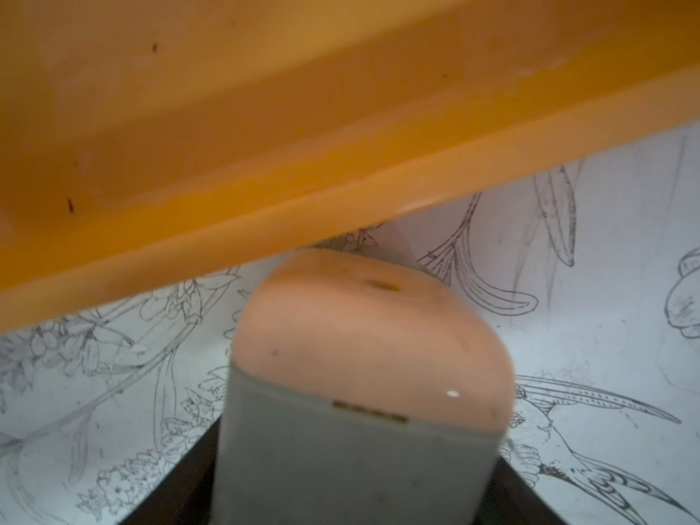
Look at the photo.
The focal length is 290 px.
Q1. The point at column 558, row 392 is how far from the camera? Roughly is fine.
A1. 136 millimetres

Q2. Estimate the real-world distance between the point at column 39, row 419 and the point at column 278, row 40. Roughly is fine.
A2. 203 millimetres

Q3. Estimate depth: the point at column 39, row 419. Roughly is fine.
A3. 145 millimetres

Q4. What's the depth of the point at column 278, row 40 in this frame? Roughly is fine.
A4. 106 millimetres

Q5. The point at column 388, row 18 is it farther from camera than the point at column 660, row 330?
A5. no

Q6. Estimate how far from the lens the point at column 443, row 43 is. Roughly is fine.
A6. 105 millimetres

